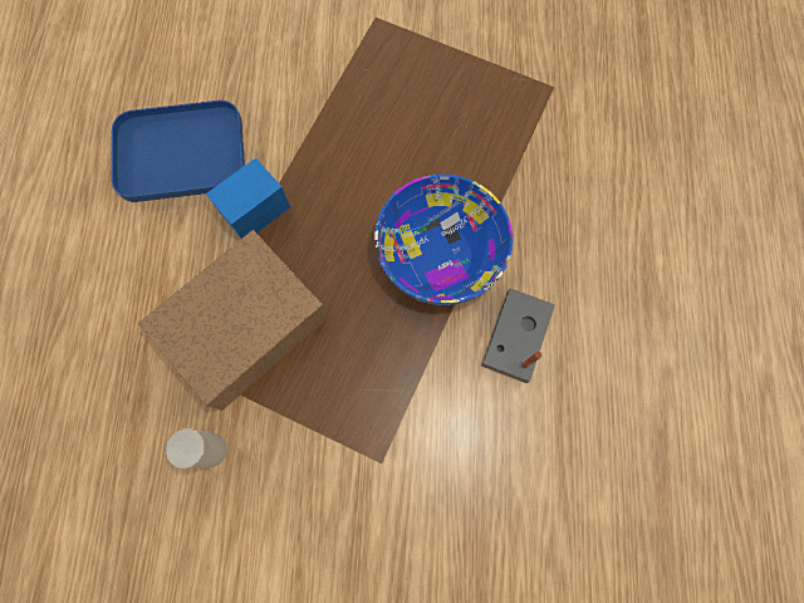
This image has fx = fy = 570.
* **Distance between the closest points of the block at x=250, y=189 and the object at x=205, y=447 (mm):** 196 millimetres
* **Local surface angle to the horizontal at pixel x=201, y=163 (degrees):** 0 deg
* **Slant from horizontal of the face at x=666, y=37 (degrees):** 0 deg
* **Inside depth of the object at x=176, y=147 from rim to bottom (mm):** 11 millimetres
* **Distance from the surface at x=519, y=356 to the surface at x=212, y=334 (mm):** 291 millimetres
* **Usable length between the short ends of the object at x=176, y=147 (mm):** 136 millimetres
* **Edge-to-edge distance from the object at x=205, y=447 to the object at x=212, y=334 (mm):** 22 millimetres
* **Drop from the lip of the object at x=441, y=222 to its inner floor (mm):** 51 millimetres
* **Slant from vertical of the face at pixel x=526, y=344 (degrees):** 90 deg
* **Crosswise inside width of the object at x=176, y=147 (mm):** 103 millimetres
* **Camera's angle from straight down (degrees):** 16 deg
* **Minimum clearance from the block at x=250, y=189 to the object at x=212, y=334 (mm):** 19 millimetres
